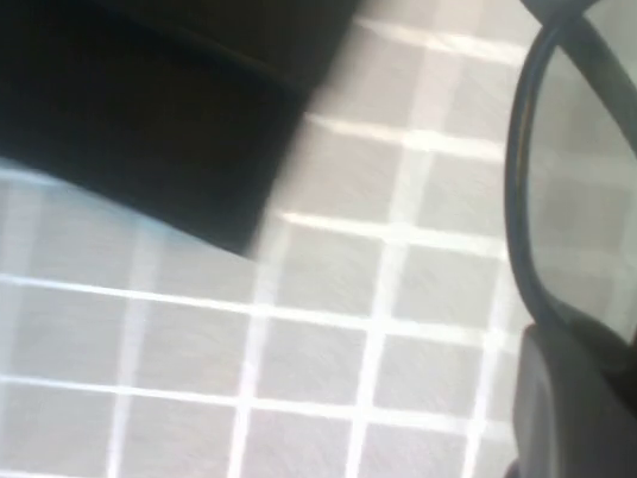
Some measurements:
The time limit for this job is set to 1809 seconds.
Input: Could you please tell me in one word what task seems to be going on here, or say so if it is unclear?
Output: Unclear
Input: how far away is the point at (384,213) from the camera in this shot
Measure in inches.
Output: Approximately 11.2 in.
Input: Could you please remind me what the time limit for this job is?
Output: The time limit for this job is 1809 seconds.
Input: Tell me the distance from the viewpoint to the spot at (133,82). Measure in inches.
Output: Maybe 9.7 in.
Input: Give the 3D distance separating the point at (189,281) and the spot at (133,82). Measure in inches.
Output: Looks like 3.1 in.
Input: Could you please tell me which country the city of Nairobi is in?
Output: Nairobi is in Kenya.
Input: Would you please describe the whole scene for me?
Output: The photo looks at a grey surface marked with a grid of pale lines. A dark, flat-sided shape with a corner fills the upper left, while a dark cable and a blurry dark part appear along the right side. The picture is somewhat blurred and brightly lit in places.
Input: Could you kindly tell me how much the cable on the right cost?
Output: Sorry, the photo can't show that.
